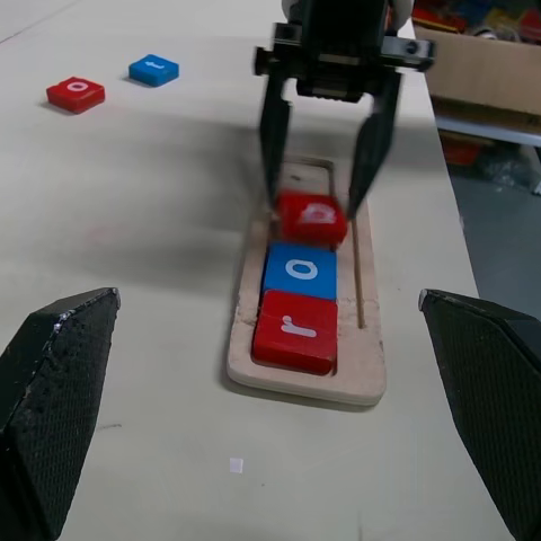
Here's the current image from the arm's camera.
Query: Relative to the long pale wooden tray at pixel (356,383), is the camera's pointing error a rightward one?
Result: No.
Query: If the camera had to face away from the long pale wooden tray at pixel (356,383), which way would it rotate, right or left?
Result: Left.
